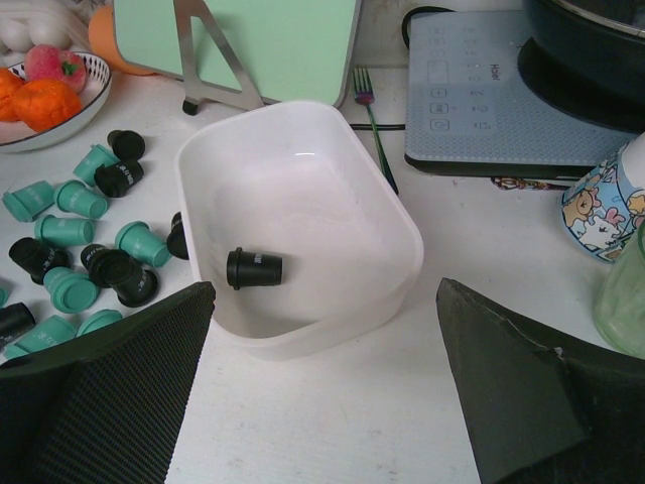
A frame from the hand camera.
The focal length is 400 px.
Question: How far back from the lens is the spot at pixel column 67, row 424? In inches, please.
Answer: 3 in

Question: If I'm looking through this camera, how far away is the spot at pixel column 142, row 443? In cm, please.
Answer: 9 cm

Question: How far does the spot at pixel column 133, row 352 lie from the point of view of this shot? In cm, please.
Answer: 9 cm

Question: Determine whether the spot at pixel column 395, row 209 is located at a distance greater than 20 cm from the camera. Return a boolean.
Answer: true

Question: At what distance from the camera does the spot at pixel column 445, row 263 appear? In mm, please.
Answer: 343 mm

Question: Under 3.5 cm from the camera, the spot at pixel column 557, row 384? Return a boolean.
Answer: false

